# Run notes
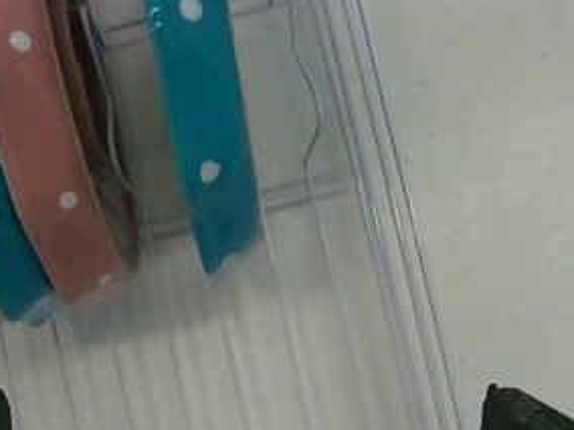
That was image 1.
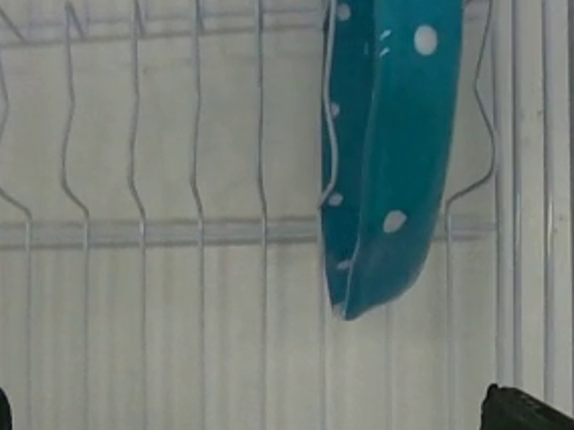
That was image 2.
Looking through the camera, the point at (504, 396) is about 13.8 centimetres away.
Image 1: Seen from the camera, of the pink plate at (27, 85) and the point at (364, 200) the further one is the point at (364, 200).
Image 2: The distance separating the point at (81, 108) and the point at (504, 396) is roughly 33.2 centimetres.
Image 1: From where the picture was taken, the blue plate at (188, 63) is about 24.6 centimetres away.
